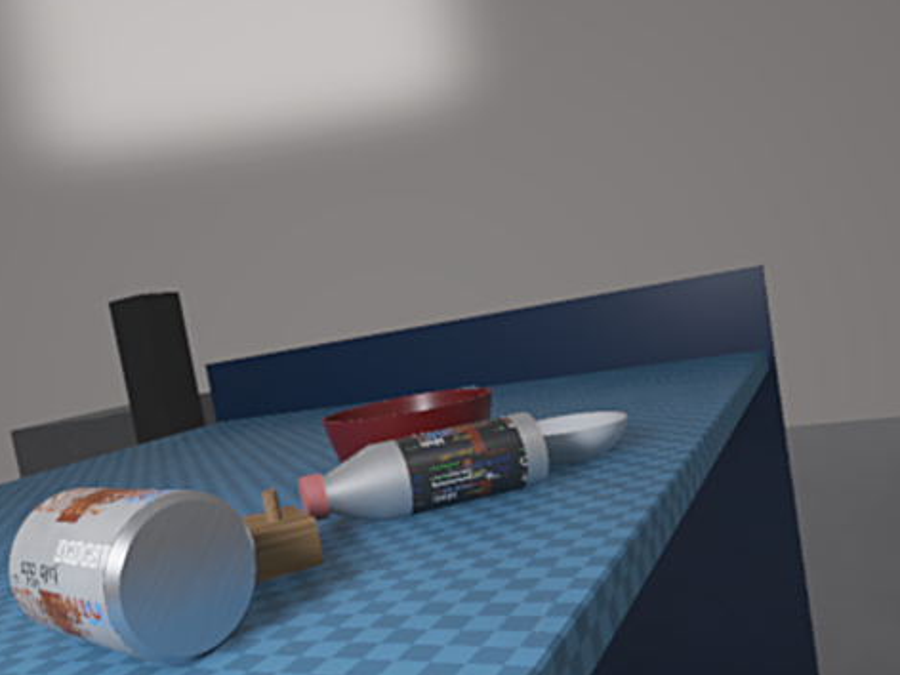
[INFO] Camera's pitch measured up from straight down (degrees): 89
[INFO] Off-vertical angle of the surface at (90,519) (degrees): 56
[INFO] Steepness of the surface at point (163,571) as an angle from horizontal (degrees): 90
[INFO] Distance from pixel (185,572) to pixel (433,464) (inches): 8.7
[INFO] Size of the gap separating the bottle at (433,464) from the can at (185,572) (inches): 4.3
